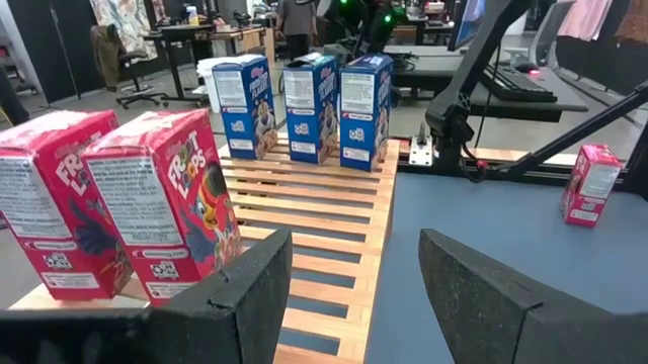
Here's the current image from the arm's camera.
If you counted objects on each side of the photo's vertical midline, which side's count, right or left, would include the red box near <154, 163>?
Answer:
left
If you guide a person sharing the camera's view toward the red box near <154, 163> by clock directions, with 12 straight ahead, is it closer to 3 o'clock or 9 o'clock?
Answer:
9 o'clock
